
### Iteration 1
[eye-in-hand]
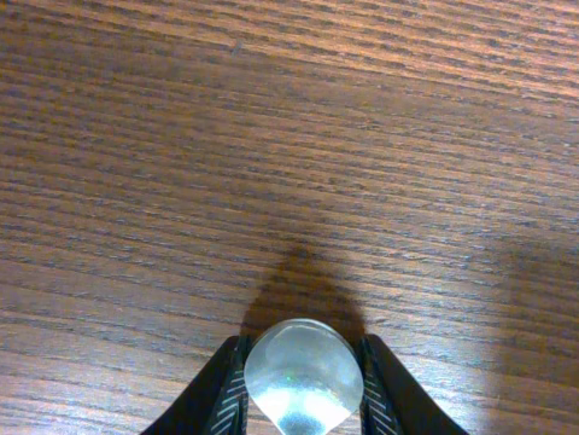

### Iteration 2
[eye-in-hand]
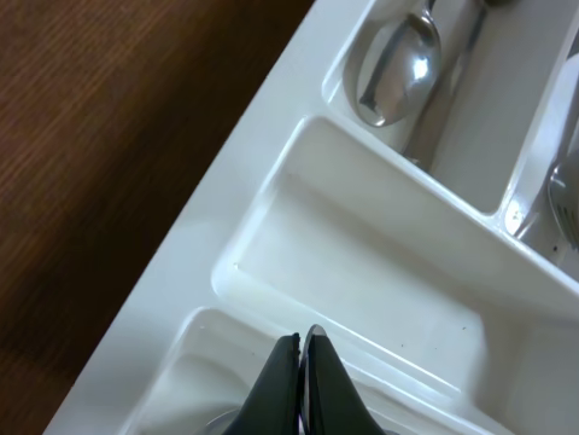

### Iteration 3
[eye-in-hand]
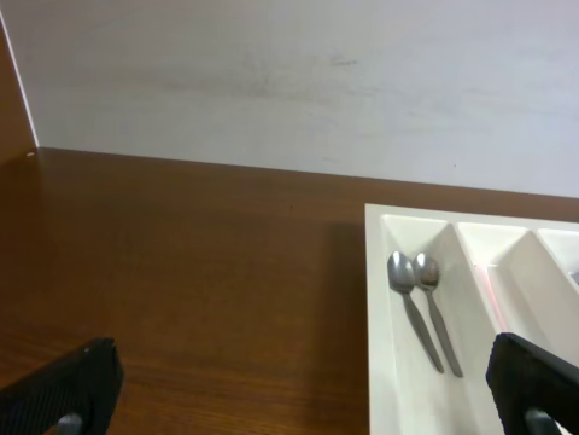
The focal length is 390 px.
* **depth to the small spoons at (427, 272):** 15.4 inches.
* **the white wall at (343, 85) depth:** 22.0 inches.
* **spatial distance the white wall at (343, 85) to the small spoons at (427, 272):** 12.0 inches.
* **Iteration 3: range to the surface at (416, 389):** 11.1 inches.
